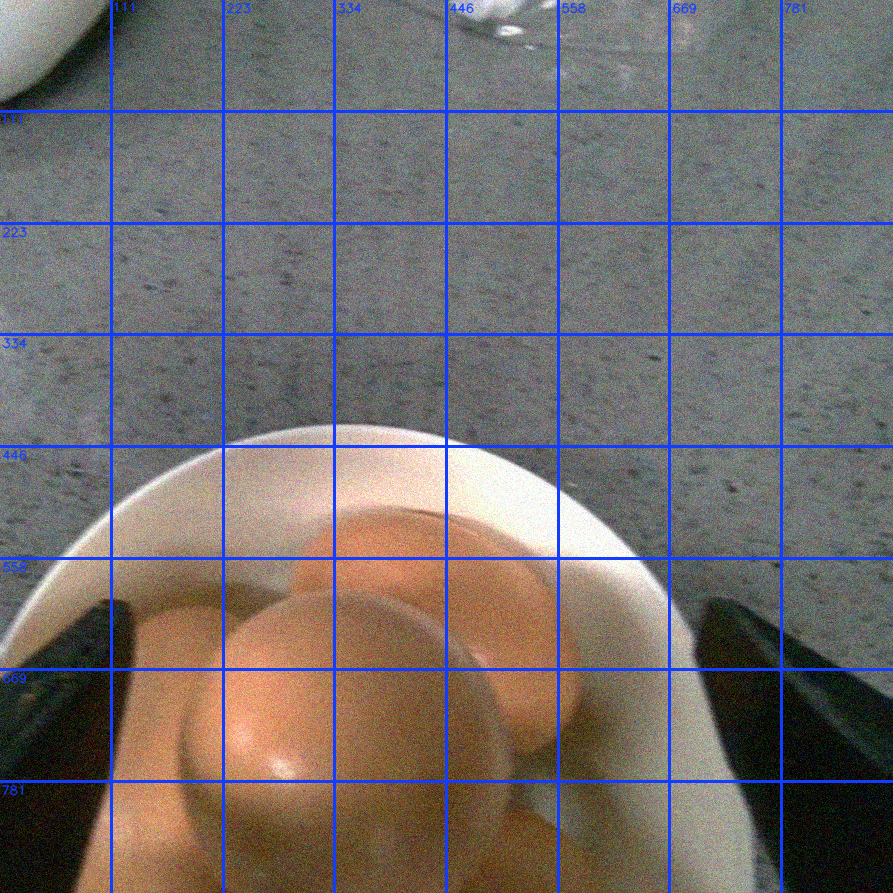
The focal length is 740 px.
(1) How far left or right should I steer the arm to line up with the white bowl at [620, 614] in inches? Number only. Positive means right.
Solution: +1.5
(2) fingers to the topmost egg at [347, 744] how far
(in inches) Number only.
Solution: 0.9
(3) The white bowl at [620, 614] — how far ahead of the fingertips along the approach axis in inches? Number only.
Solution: 0.8
